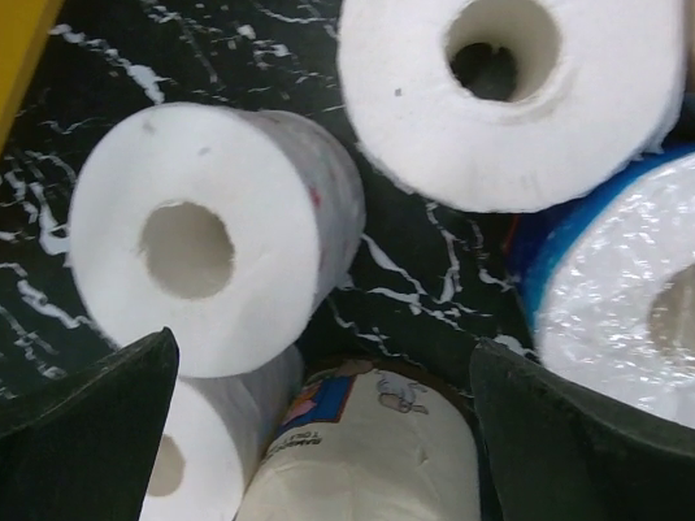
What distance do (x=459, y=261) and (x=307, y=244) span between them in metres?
0.131

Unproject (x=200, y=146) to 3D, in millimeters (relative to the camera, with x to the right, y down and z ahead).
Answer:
(-53, -41, 184)

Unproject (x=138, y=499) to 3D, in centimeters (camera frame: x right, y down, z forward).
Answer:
(-4.9, 5.6, 11.5)

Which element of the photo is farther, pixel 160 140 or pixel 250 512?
pixel 250 512

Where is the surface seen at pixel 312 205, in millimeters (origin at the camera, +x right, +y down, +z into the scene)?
(-13, -19, 183)

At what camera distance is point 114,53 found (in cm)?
29.9

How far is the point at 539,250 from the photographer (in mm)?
200

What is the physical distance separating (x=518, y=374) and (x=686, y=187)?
95 millimetres

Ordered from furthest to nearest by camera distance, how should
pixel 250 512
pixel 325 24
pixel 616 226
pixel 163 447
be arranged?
pixel 325 24
pixel 163 447
pixel 250 512
pixel 616 226

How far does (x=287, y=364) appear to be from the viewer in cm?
31.0

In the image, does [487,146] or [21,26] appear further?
[21,26]

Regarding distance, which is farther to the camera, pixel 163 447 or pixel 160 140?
pixel 163 447

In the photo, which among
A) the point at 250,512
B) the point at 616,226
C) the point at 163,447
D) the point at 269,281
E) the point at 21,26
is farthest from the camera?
the point at 21,26

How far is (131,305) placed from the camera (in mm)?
205

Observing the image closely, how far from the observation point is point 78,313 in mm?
349

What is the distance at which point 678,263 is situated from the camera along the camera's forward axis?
16.5 cm

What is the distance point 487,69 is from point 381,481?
0.205 m

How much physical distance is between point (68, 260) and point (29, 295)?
0.047 m

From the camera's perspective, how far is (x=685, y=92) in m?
0.166

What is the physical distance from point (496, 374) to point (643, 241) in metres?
0.079

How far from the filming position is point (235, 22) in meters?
0.282

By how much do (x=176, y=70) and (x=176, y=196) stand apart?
0.140 meters

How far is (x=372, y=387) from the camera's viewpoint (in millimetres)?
270
